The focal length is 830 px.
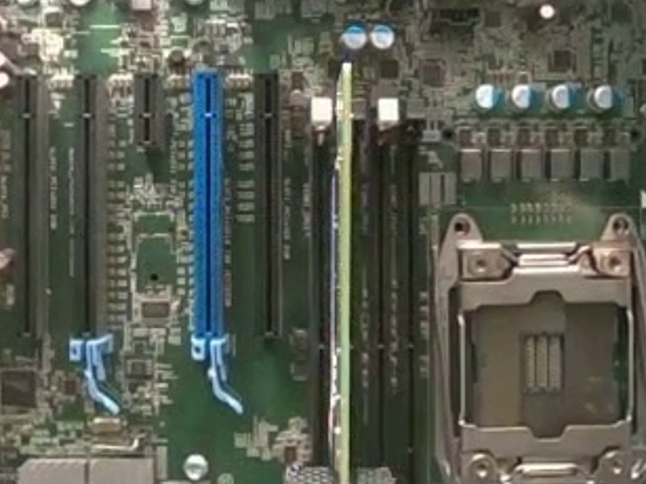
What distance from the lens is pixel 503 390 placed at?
29.5cm

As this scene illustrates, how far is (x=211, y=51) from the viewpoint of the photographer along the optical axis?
0.289 m

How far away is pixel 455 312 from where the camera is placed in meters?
0.293

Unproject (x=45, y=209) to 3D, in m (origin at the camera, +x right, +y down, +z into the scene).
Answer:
(-0.096, -0.011, 0.284)

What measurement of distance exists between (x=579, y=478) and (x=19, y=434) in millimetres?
196

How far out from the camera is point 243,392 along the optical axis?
0.295 m

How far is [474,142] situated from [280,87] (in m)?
0.071

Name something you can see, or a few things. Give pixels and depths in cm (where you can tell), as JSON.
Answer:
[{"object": "bare processor socket", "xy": [546, 352], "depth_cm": 29.6}, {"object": "green motherboard", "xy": [158, 280], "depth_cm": 29.2}, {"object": "ram", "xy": [346, 261]}]

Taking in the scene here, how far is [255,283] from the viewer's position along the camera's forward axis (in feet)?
0.953

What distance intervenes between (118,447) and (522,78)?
0.626 ft

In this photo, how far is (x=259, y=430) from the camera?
0.295 metres

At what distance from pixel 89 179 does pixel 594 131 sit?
0.584 feet

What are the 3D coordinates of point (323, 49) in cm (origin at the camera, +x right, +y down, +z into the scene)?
(0.0, -6.8, 29.0)

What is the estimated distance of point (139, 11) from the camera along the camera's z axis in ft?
0.942

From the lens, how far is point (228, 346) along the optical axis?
0.292 meters
